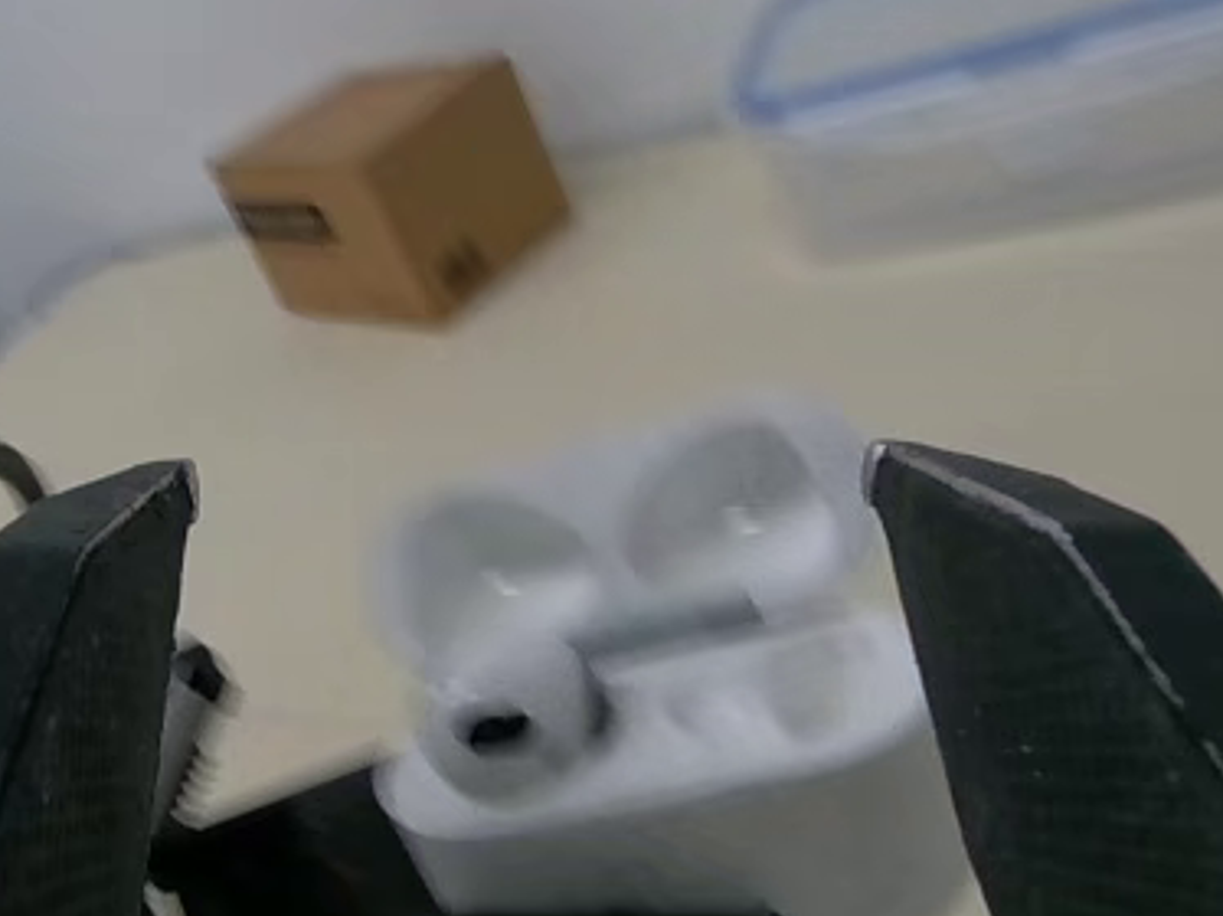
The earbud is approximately 2 centimeters in width.
